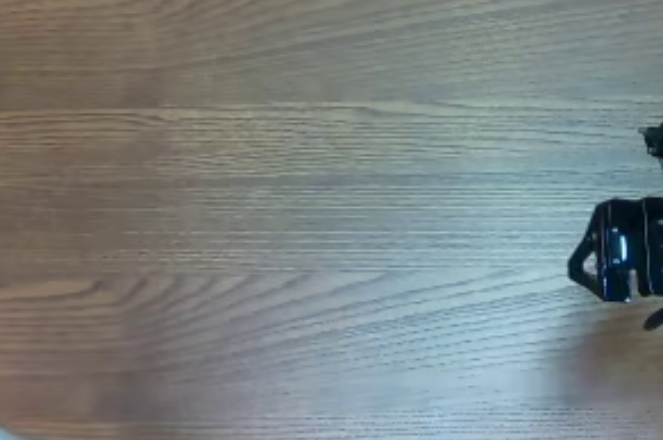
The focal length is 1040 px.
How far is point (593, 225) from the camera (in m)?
0.698
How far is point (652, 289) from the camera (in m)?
0.654
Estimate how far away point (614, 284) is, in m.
0.675
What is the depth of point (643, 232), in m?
0.666
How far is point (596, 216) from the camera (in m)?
0.691
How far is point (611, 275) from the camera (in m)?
0.676
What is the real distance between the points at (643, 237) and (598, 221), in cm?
3.5
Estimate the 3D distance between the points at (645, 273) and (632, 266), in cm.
1.9
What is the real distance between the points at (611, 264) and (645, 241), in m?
0.027
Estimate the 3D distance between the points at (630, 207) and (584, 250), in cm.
5.2
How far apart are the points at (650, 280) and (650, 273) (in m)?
0.004
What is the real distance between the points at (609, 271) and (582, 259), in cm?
5.5
